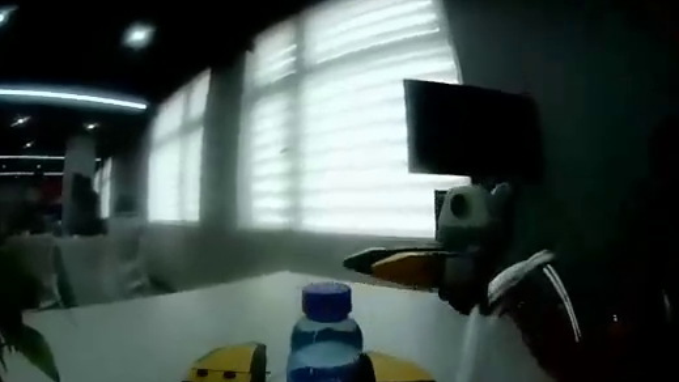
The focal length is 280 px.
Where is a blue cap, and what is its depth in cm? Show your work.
Pixel: (326, 300)
Endpoints: (302, 302), (351, 302)
Apparent size = 351 - 302 = 49 px
Actual size ~ 3.8 cm
Distance = focal length * actual size / apparent size = 280 * 3.8 / 49 = 21.7 cm
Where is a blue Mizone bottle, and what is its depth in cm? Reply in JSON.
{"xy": [326, 344], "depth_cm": 19.7}
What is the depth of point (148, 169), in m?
3.363
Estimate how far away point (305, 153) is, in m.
1.842
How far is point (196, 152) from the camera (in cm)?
262.6
